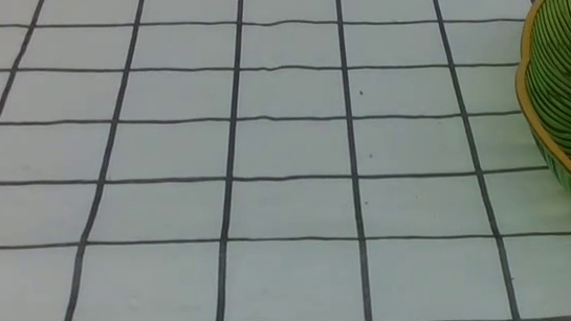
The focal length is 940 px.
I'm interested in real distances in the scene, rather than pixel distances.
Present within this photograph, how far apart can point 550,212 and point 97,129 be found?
18.0 cm

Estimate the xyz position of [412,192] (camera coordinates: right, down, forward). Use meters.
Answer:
(0.047, 0.012, 0.350)

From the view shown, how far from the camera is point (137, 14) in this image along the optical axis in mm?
461

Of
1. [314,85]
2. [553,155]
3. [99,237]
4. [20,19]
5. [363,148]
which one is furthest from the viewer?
[20,19]

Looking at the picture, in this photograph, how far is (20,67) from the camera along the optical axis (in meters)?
0.424

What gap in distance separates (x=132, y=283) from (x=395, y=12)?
0.213m

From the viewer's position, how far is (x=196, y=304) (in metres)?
0.305

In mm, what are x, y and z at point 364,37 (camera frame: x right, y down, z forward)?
(37, -57, 444)

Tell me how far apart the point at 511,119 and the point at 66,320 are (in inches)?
7.69

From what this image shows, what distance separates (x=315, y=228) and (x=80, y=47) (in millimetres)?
162

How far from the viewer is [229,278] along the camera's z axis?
314 mm

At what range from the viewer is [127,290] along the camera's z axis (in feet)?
1.021

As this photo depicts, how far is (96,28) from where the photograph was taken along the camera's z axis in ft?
1.478

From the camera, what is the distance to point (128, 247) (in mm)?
328

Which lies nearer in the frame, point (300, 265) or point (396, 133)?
point (300, 265)

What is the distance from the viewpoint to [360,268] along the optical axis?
0.317 meters

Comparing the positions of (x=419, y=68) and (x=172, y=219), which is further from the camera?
(x=419, y=68)

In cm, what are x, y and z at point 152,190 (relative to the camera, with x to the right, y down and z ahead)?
(-4.9, 1.1, 35.4)

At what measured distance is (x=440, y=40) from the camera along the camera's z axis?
17.30 inches

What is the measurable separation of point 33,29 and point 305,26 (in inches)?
4.88

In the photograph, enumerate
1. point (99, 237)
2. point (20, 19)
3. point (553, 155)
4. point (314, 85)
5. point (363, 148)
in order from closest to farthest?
point (553, 155), point (99, 237), point (363, 148), point (314, 85), point (20, 19)

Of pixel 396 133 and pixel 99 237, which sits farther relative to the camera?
pixel 396 133

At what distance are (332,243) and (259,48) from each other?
0.137m
